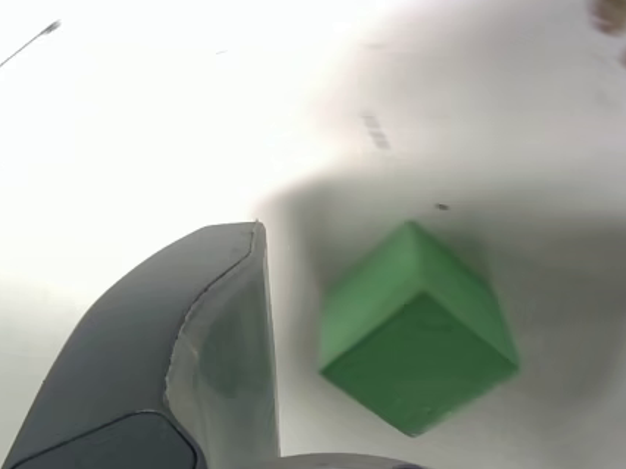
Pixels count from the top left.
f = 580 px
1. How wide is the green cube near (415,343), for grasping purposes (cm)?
5.4cm.
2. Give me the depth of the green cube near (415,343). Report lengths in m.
0.155m.
